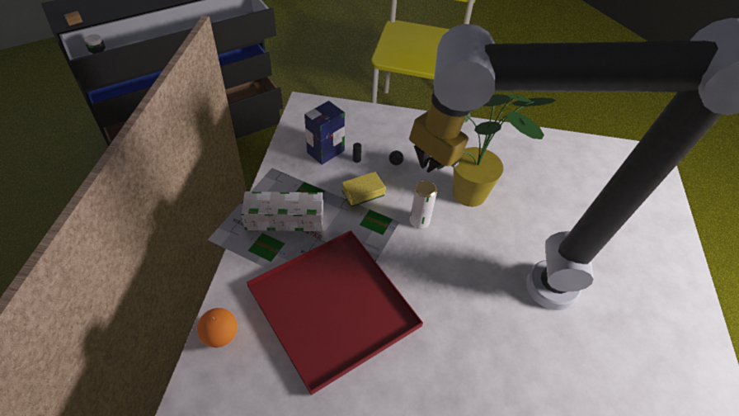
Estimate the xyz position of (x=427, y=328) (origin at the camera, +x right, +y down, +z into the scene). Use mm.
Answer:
(130, 270, 1130)

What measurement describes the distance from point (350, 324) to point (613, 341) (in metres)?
0.590

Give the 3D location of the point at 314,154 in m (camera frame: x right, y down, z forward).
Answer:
(-0.155, -0.151, 1.432)

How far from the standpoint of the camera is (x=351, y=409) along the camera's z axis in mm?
1011

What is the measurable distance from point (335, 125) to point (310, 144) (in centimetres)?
10.0

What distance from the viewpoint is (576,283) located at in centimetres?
109.4

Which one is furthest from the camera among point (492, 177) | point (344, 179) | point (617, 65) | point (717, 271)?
point (717, 271)

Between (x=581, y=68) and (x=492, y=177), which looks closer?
(x=581, y=68)

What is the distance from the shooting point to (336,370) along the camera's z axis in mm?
1057

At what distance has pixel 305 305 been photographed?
114.8 centimetres

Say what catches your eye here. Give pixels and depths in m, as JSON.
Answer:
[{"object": "can", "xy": [422, 204], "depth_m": 1.225}, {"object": "box", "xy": [282, 211], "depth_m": 1.233}, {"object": "tray", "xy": [332, 309], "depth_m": 1.145}, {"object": "sponge", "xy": [363, 189], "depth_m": 1.337}]

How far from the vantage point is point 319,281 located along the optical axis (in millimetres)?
1189

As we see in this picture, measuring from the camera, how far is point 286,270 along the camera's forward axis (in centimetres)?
120.5

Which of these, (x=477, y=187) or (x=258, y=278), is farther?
(x=477, y=187)

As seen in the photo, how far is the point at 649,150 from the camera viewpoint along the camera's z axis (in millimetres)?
829

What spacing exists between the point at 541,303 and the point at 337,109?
71.4 centimetres

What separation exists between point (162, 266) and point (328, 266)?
54.0cm

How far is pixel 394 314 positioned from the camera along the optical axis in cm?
114.5
